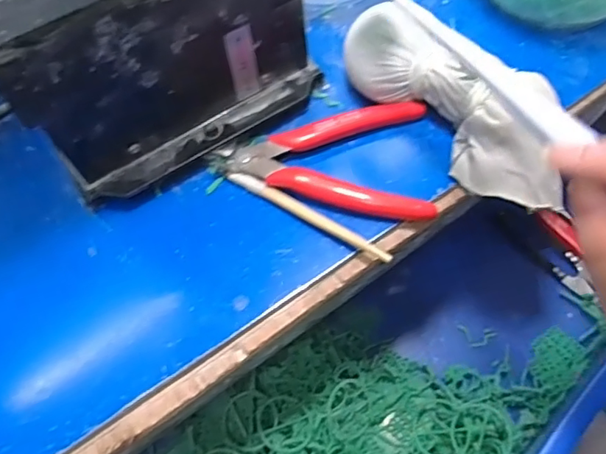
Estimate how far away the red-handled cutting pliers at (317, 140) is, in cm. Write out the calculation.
Edges: (212, 157), (437, 215)
Actual span parallel to the image plane: about 13.3 cm
Apparent span = sqrt((437 - 212)^2 + (215 - 157)^2) = 232 px
Focal length: about 540 px
Depth = focal length * actual span / apparent span = 540 * 13.3 / 232 = 31.0 cm
